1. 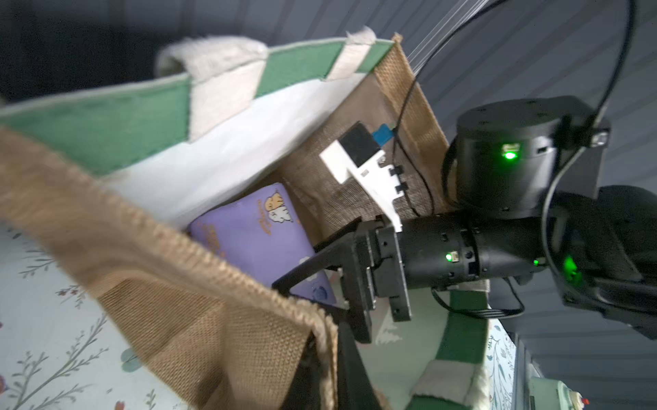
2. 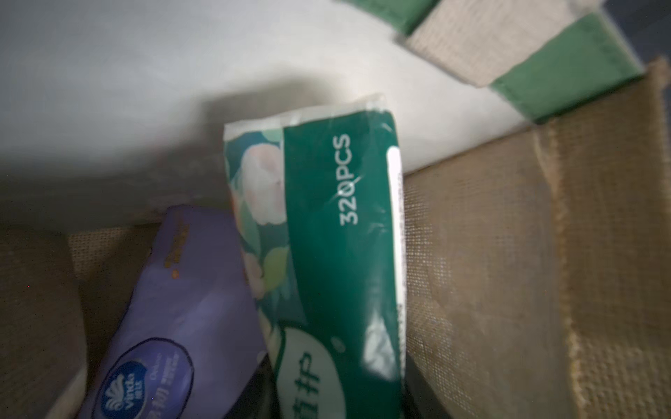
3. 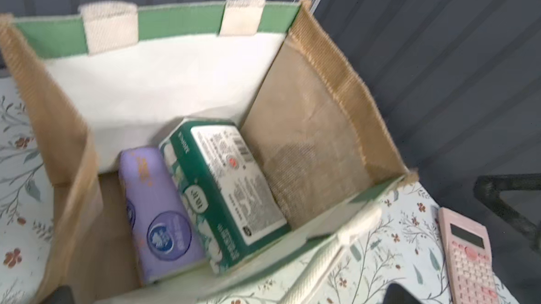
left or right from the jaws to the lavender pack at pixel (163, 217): left
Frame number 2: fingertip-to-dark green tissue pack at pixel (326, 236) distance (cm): 6
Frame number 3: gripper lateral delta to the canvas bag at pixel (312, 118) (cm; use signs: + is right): +8
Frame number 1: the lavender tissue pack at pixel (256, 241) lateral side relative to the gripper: left
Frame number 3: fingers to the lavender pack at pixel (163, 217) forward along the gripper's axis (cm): 18
